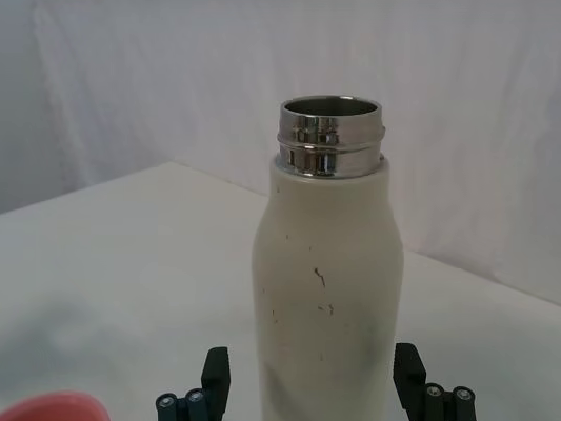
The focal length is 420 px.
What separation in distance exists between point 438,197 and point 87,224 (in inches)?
18.33

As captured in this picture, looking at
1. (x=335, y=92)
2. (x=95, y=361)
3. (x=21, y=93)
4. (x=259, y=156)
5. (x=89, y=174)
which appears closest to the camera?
(x=95, y=361)

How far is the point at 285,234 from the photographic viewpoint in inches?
6.17

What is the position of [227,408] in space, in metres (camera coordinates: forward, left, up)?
(0.300, 0.039, -0.146)

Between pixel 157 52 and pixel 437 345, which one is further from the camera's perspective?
pixel 157 52

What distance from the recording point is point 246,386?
31.9cm

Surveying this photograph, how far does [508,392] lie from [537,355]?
0.183ft

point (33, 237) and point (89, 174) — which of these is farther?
point (89, 174)

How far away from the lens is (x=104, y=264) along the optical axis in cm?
49.2

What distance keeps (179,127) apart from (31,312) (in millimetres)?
397

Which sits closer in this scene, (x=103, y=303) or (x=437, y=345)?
(x=437, y=345)

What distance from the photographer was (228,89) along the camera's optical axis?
60.7cm

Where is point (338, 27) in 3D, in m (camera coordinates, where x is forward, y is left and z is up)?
(0.456, -0.064, 0.199)

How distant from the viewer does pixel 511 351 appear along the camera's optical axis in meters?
0.342

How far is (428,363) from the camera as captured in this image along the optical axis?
0.333m

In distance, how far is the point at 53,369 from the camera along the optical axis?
343 millimetres

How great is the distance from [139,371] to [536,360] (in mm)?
329

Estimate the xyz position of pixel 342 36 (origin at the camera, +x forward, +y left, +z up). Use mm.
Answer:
(455, -68, 190)

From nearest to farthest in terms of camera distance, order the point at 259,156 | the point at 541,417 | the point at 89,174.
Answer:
the point at 541,417, the point at 259,156, the point at 89,174

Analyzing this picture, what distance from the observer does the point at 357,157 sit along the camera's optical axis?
5.67 inches

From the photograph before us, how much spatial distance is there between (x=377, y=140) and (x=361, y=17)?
1.113 ft

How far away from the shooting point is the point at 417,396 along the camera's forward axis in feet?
0.479

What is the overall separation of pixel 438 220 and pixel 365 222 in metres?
0.334
